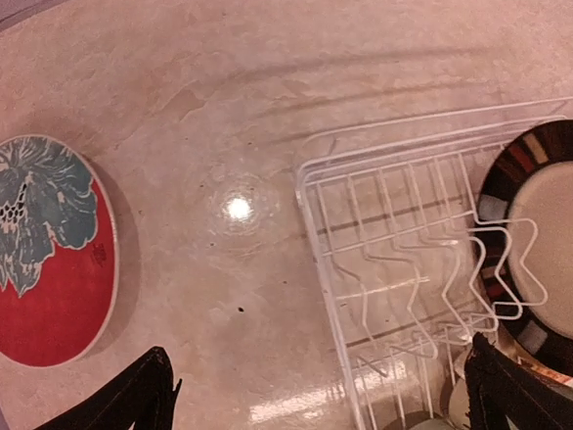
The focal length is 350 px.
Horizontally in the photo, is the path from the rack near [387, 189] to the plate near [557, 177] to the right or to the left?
right
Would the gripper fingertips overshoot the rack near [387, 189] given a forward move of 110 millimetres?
no
